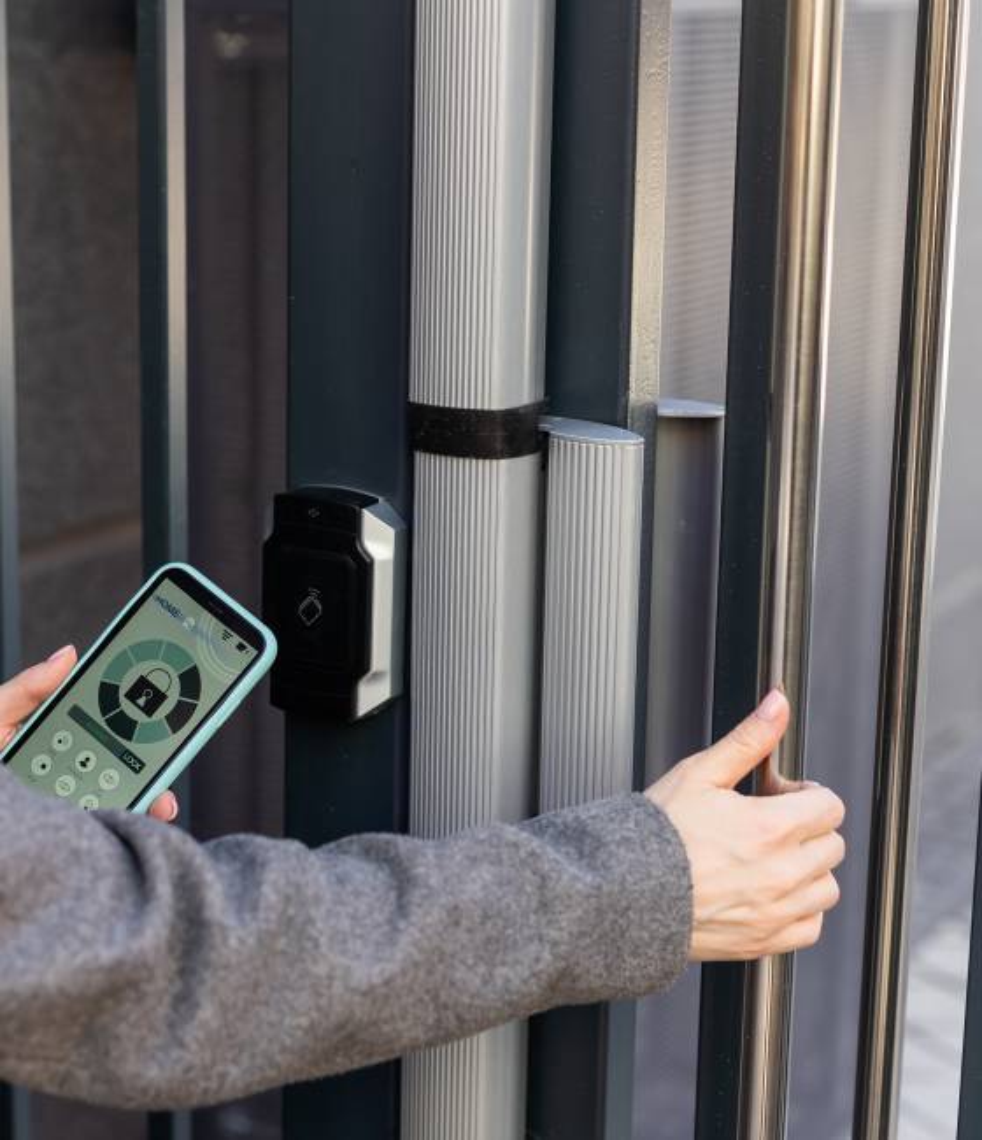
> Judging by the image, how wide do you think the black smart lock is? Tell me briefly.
I'd put it at 0.3 feet.
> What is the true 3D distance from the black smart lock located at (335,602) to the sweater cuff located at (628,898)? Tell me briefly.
That's roughly 0.9 feet.
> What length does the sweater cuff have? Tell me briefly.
Around 0.3 feet, longest side.
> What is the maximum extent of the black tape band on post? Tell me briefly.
Approximately 0.2 feet.
